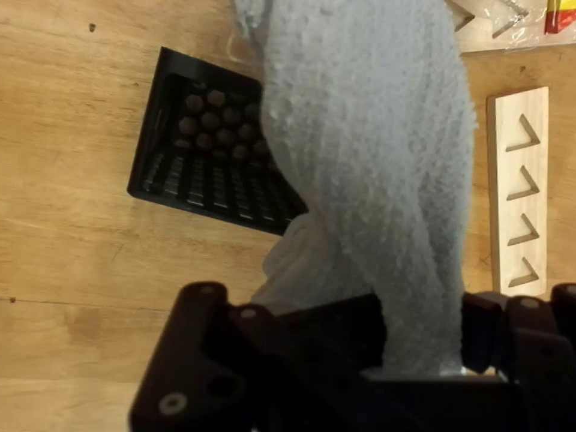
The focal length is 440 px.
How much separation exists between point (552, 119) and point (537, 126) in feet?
0.093

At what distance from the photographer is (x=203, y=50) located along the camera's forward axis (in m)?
0.341

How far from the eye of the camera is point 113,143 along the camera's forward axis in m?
0.352

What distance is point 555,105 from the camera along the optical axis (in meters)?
0.407

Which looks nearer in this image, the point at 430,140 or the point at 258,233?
the point at 430,140

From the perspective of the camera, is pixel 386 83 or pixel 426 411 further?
pixel 386 83

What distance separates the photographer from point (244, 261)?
0.403 meters

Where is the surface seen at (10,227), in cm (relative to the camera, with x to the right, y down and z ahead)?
(-22.1, 0.9, 35.9)

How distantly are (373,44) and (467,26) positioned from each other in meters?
0.281

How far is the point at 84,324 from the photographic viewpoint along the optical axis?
15.57 inches

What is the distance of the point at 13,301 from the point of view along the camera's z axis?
37.8 cm

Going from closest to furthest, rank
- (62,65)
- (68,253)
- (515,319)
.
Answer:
(515,319), (62,65), (68,253)

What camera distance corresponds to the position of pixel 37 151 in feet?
1.129

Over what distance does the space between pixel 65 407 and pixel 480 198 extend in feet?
1.446

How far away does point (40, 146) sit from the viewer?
0.343m

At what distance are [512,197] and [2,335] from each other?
0.479 m

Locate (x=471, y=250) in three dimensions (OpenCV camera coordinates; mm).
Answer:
(187, 35, 443)
